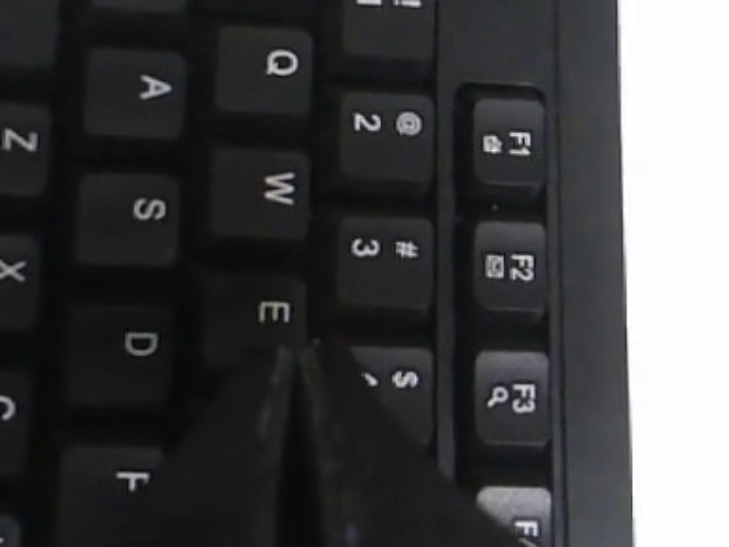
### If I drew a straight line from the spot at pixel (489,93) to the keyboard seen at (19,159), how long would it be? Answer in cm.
Around 7.1 cm.

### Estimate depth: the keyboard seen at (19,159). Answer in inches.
About 5.1 in.

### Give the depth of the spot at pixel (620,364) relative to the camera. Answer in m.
Approximately 0.147 m.

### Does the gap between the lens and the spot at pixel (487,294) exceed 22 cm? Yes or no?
No.

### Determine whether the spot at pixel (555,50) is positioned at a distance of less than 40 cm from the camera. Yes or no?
Yes.

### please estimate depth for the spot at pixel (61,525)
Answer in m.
0.127 m from the camera.

